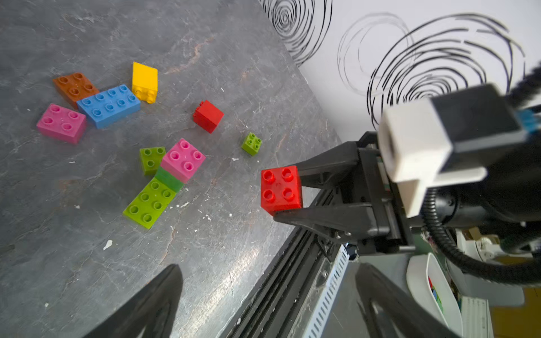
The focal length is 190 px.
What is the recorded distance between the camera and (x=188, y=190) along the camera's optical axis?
0.307m

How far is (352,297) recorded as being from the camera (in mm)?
448

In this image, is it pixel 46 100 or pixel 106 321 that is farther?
pixel 46 100

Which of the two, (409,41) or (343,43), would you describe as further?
(343,43)

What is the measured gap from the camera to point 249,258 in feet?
1.091

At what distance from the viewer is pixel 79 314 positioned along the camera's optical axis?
0.660 ft

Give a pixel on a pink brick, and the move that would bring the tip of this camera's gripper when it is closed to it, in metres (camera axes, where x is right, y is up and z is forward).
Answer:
(61,123), offset (-0.246, 0.102, 0.129)

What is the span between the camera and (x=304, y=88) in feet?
2.047

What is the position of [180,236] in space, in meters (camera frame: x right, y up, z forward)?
(-0.130, -0.091, 0.280)

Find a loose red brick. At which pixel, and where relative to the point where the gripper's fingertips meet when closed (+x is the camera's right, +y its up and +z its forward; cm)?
(208, 116), offset (-10.6, 13.8, 23.9)

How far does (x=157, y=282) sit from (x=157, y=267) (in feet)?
0.698

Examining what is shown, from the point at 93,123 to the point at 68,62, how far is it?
0.093 m

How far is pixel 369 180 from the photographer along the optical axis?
0.518ft

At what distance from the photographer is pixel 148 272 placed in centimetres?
24.6

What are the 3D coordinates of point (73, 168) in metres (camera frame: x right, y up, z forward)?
(-0.239, 0.001, 0.233)

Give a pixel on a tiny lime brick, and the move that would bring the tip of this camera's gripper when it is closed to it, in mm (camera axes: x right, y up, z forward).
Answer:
(252, 143), offset (-34, 101, 294)

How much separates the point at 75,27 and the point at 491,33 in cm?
79.3

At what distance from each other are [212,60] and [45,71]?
264 mm

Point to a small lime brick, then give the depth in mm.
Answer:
(150, 159), 270 mm

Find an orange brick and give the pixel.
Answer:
(75, 86)

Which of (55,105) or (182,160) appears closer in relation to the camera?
(182,160)

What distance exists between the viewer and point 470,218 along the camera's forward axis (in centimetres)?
16.2

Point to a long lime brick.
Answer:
(149,204)
